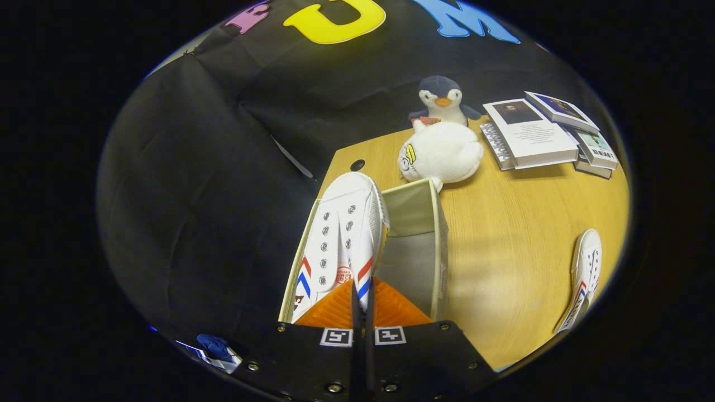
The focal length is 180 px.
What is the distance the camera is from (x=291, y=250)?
0.856m

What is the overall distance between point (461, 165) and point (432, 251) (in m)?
0.197

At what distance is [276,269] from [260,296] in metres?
0.181

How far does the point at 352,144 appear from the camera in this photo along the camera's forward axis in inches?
30.96

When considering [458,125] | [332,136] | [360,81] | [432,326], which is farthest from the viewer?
[332,136]

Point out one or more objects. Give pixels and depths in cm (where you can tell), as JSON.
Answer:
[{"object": "shoe", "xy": [341, 234], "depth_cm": 15.4}, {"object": "box", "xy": [433, 223]}]

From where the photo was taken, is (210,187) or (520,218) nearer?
(520,218)

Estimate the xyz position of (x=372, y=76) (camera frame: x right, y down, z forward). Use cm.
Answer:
(3.4, -52.6, 48.0)

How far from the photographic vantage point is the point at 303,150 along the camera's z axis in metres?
0.857

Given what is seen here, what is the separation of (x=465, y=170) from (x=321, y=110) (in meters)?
0.619

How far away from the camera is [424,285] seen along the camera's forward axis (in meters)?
0.287

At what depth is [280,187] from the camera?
82.2 cm

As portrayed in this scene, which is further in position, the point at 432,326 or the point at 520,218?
the point at 520,218

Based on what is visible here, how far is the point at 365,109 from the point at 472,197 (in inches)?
21.54

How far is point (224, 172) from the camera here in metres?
0.580

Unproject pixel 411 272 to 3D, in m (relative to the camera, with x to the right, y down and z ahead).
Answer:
(0.092, 0.136, 0.313)

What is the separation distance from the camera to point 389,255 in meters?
0.354

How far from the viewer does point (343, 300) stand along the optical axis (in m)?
0.105
